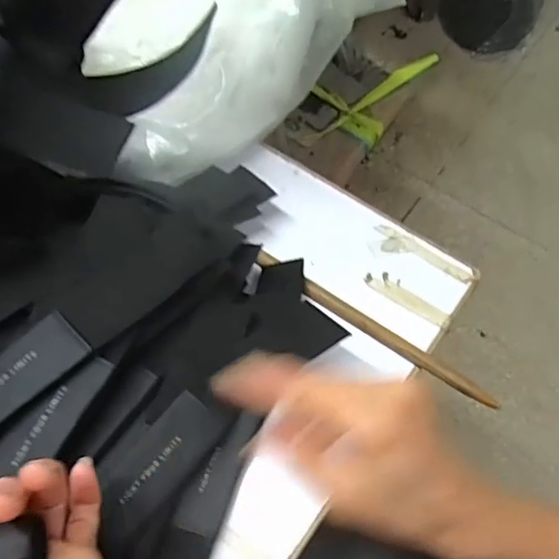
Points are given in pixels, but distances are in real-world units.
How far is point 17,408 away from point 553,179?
144.9 cm

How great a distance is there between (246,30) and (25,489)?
0.348 m

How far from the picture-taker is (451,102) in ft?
4.889

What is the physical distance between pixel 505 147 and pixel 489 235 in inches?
11.95

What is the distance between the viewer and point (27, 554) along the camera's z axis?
23.5 centimetres

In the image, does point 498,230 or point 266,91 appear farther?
point 498,230

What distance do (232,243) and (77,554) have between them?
22.5 cm

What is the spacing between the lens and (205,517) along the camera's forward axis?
1.161 ft

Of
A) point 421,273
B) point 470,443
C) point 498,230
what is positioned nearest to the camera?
point 421,273

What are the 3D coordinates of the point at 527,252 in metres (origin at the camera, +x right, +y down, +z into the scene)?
(0.570, -0.056, 1.225)

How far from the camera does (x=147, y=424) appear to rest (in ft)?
1.187

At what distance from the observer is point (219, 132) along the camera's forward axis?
17.62 inches

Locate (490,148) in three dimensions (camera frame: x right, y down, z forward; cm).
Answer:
(54.9, -32.6, 142.6)

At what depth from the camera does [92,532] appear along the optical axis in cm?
28.7

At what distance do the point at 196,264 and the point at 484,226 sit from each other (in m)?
1.031

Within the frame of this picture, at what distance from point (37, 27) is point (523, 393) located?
1.095 metres

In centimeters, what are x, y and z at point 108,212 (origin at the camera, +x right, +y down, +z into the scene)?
(-11.3, -4.1, 39.7)

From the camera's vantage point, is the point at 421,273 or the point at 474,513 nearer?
the point at 474,513

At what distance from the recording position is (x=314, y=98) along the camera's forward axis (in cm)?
139.1

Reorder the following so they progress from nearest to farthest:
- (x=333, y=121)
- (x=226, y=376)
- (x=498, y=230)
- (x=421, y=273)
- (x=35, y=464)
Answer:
(x=35, y=464) < (x=226, y=376) < (x=421, y=273) < (x=498, y=230) < (x=333, y=121)

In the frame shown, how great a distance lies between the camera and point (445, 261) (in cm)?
44.5

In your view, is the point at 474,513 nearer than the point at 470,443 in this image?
Yes

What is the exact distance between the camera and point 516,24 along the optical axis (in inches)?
56.79
